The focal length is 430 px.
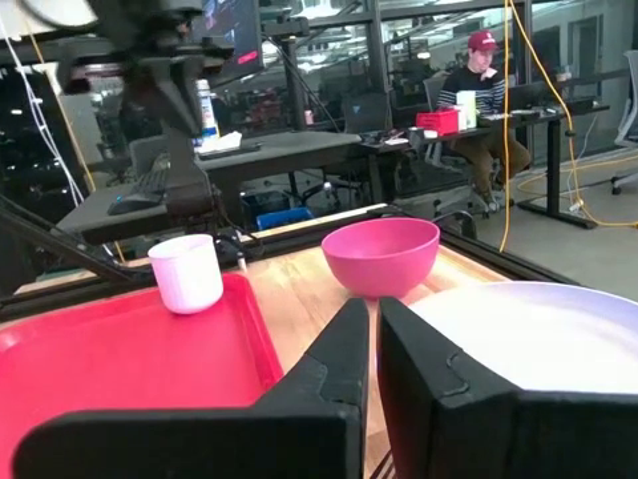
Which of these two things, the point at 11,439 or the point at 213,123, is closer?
the point at 11,439

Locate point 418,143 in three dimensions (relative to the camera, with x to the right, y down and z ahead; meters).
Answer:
(0.631, -0.613, 2.733)

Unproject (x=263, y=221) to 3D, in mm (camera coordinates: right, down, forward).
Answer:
(-465, -152, 3667)

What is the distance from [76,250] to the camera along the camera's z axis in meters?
0.712

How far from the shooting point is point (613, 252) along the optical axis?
279.8 centimetres

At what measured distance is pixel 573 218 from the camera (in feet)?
11.031

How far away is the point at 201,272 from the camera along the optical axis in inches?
22.77

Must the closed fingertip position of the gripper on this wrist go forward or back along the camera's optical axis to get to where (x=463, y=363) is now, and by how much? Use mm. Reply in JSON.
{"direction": "back", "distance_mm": 40}

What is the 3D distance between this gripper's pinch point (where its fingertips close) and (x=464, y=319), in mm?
381

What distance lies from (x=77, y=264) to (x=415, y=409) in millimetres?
768

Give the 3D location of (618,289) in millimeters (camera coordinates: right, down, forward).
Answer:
(1671, 278, 2350)

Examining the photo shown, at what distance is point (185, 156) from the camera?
2.276ft

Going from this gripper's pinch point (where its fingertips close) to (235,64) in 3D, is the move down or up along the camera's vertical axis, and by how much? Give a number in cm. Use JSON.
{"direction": "up", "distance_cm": 50.2}

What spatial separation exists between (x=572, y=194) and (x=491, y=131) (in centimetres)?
148.3

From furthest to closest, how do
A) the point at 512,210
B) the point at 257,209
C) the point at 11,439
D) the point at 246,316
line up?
the point at 257,209, the point at 512,210, the point at 246,316, the point at 11,439

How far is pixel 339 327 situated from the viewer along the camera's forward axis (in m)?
0.085

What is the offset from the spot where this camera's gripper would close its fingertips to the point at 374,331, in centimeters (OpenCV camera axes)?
(4.5, 7.8, 34.0)

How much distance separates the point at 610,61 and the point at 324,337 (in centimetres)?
592.4

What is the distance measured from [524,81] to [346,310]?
4282 mm

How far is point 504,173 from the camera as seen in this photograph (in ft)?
11.361

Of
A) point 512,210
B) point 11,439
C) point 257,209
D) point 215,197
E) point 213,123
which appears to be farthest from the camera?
point 257,209

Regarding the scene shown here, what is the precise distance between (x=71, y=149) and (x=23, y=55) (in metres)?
0.748

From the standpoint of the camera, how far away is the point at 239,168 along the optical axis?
3.516 ft

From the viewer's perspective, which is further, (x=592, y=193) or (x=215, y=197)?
(x=592, y=193)

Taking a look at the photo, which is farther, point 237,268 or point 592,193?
point 592,193

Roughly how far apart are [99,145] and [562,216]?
12.803 feet

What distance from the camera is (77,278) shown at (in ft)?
2.515
